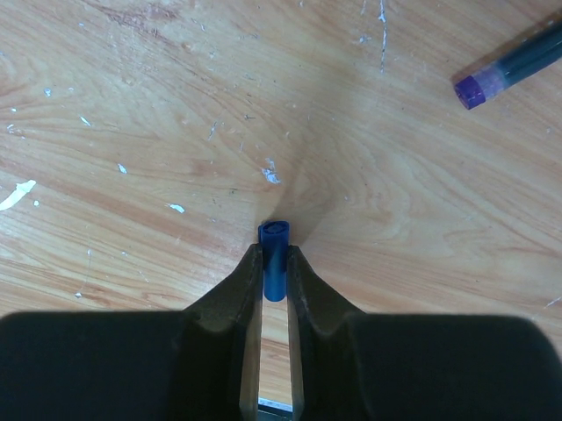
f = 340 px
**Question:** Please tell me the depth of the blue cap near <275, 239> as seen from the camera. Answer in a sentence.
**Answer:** The blue cap near <275, 239> appears at a camera distance of 5.4in.

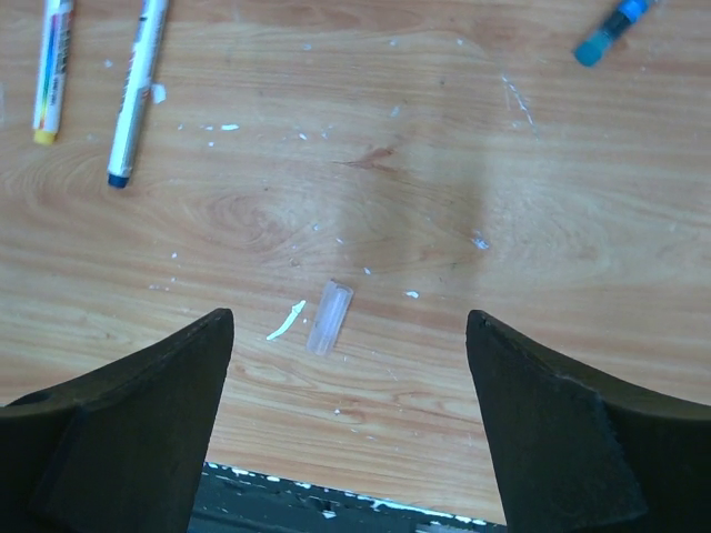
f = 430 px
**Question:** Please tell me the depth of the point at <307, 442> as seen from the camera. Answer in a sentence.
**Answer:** The point at <307, 442> appears at a camera distance of 10.3in.

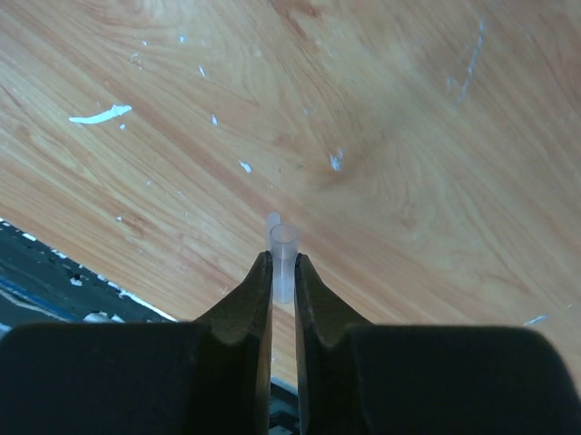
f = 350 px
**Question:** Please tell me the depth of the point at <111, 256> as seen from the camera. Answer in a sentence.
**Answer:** The point at <111, 256> appears at a camera distance of 8.7in.

